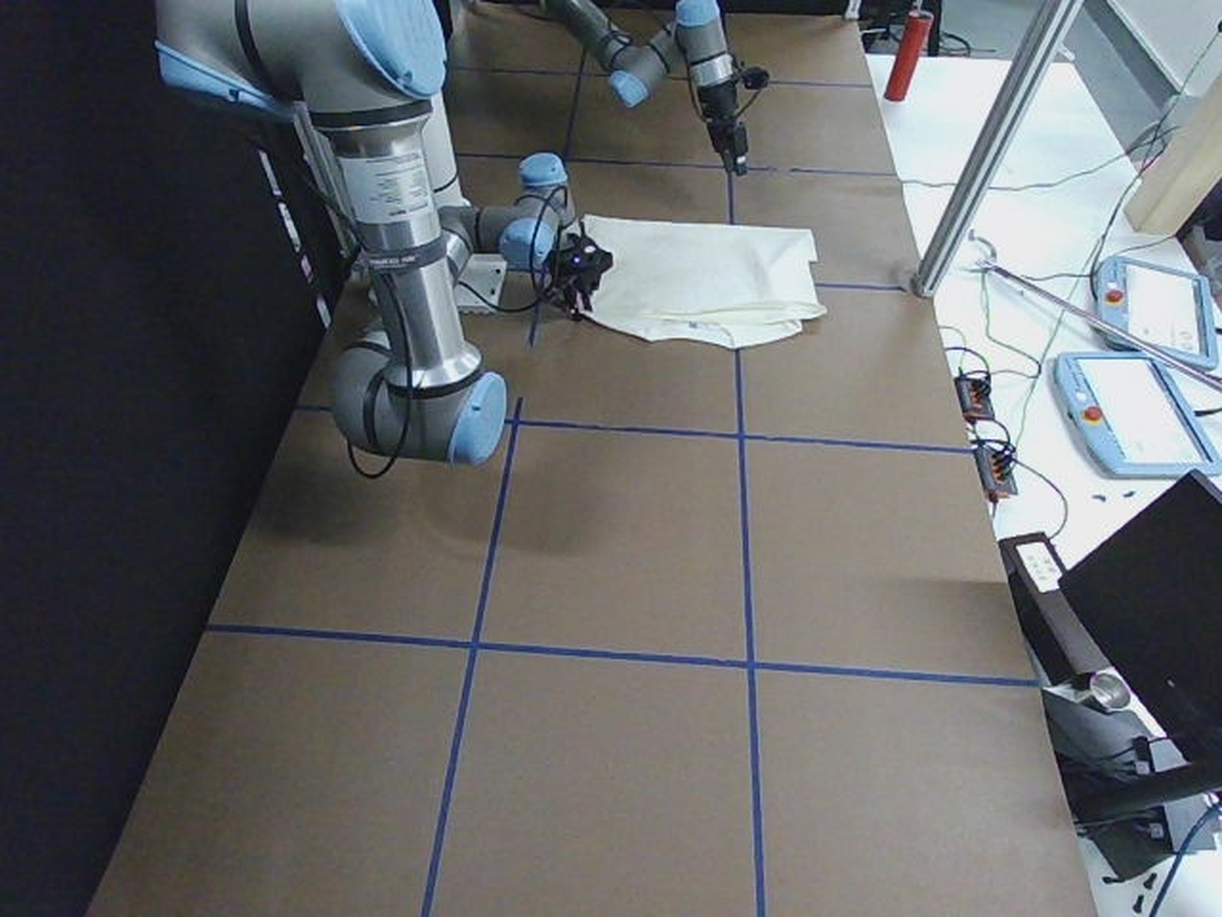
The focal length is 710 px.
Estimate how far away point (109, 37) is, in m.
0.811
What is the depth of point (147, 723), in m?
0.986
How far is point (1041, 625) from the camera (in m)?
1.081
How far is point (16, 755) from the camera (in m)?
0.767
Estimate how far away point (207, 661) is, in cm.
100.7
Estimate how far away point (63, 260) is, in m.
0.775
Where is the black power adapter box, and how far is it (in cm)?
(1062, 646), 106.5 cm
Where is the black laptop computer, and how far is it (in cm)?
(1148, 598), 87.4 cm
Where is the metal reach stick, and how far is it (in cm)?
(1085, 312), 153.2 cm
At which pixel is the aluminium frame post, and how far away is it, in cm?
(1049, 33), 101.7 cm
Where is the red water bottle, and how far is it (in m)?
(909, 52), 1.946 m
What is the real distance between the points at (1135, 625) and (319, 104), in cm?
111.2
